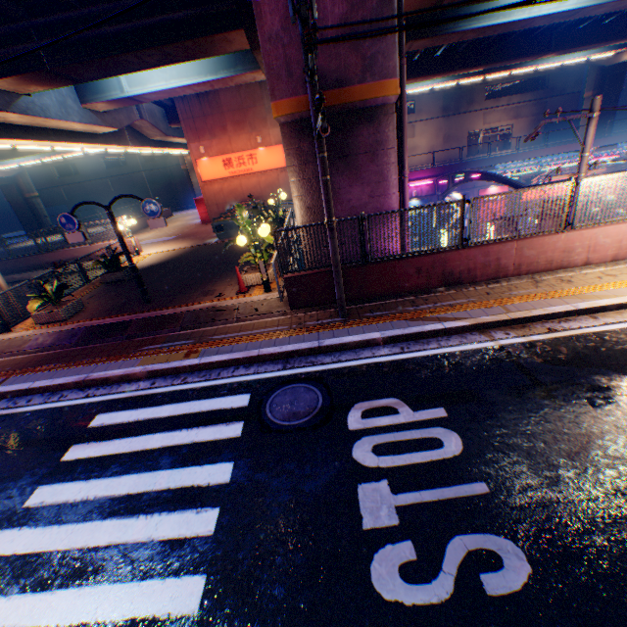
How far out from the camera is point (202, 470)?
475cm

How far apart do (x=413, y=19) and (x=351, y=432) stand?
18.8 metres

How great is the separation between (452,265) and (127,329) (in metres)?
9.26

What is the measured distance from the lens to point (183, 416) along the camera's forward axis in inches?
232

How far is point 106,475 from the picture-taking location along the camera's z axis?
4.96m

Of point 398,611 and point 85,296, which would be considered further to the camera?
point 85,296

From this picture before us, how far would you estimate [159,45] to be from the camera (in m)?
10.6

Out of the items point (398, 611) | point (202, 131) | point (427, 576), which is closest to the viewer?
point (398, 611)

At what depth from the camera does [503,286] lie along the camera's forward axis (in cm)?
807

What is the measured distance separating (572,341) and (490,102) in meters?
51.8

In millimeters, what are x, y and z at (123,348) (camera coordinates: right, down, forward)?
(-5069, 930, 8383)

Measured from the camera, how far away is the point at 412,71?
24.5m

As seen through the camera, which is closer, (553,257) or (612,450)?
(612,450)

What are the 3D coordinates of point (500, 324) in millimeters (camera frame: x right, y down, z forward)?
(4037, 244, 6781)

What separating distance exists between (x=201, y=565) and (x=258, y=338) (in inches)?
184

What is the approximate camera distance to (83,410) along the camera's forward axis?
6555 mm

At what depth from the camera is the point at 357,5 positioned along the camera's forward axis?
280 inches

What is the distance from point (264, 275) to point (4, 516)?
766 cm

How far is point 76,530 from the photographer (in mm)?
4215

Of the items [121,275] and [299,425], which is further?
[121,275]

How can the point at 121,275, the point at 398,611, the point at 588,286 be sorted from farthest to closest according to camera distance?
the point at 121,275
the point at 588,286
the point at 398,611

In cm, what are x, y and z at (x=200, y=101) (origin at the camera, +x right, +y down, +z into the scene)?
(-803, -1505, 2225)

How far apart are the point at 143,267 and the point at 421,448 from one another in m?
15.5
